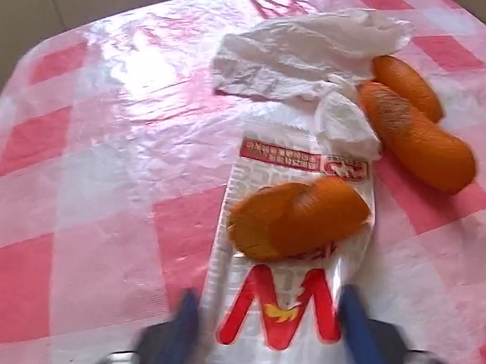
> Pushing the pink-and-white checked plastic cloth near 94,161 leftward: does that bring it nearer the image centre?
No
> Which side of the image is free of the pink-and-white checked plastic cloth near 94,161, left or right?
Right
